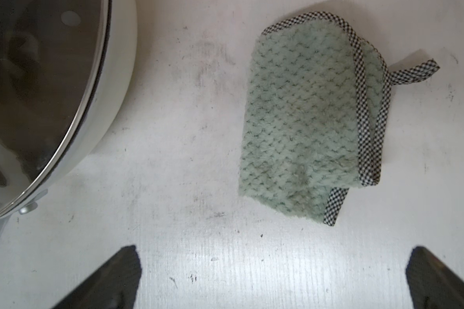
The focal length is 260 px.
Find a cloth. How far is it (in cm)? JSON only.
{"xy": [302, 120], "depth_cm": 20.7}
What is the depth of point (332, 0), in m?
0.232
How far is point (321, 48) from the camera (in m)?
0.212
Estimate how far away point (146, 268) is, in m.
0.256
